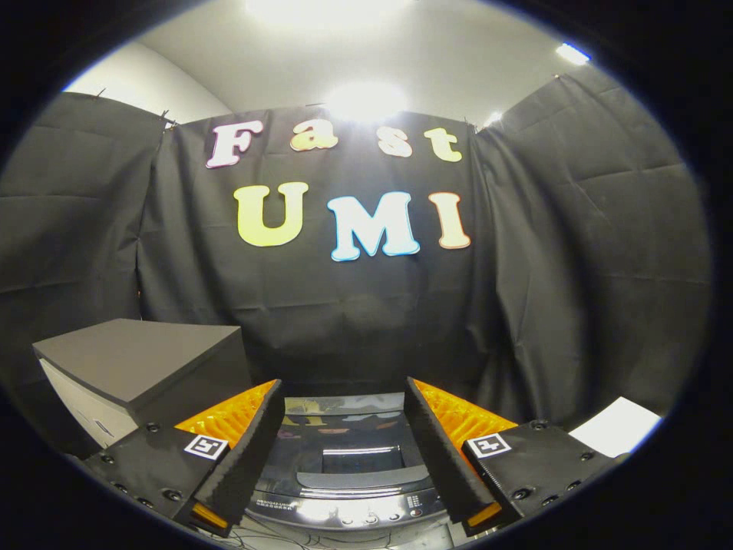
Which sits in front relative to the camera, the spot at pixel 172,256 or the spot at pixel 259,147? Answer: The spot at pixel 172,256.
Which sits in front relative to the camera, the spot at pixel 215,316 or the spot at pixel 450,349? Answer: The spot at pixel 215,316.
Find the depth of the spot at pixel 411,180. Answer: 105.5 centimeters.
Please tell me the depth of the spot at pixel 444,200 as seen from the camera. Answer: 106.2 centimeters.
